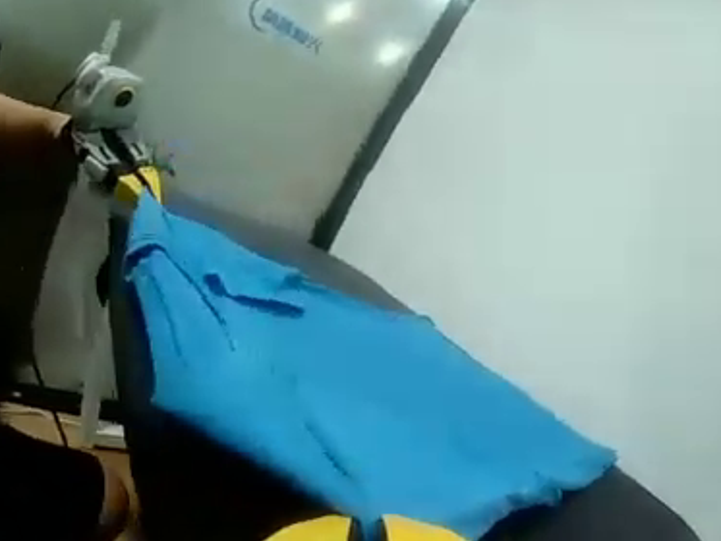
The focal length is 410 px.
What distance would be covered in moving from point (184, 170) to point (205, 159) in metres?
0.066

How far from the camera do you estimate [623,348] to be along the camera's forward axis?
60.7 centimetres

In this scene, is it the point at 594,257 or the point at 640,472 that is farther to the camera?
the point at 594,257

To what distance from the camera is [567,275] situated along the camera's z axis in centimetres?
73.0

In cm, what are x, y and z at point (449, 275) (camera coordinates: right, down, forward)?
(20.7, 0.9, 93.9)

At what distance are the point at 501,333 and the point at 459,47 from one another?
3.074 ft

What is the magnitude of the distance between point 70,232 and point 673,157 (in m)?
1.424

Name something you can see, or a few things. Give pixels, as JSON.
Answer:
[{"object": "cloth", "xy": [339, 397]}, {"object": "glass partition", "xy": [261, 20]}]

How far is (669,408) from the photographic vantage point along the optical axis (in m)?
0.508

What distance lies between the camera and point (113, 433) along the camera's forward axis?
0.941 metres

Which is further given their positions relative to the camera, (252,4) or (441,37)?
(441,37)

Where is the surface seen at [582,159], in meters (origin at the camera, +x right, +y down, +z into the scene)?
(0.473, -0.256, 0.771)

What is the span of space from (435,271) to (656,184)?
21.62 inches

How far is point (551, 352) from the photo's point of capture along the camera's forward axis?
70.7 cm

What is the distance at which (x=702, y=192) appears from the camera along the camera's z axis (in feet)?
1.829

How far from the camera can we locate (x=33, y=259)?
2.789ft

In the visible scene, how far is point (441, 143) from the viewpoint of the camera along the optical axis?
1088 mm

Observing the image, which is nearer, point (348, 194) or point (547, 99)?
point (547, 99)
